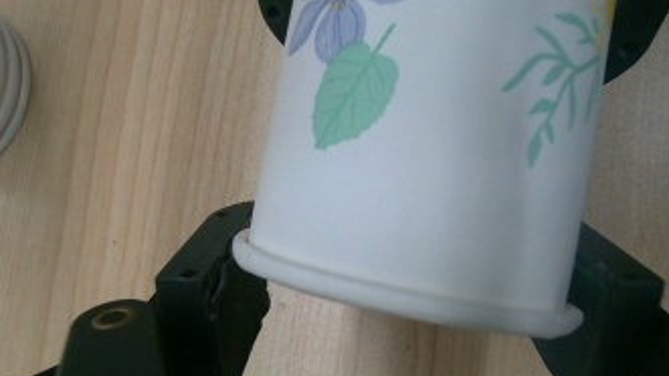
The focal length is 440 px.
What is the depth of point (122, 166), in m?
0.165
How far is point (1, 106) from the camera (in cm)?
17.0
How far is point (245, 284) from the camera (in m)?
0.085
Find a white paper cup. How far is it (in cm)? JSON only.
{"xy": [427, 150], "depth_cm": 4.9}
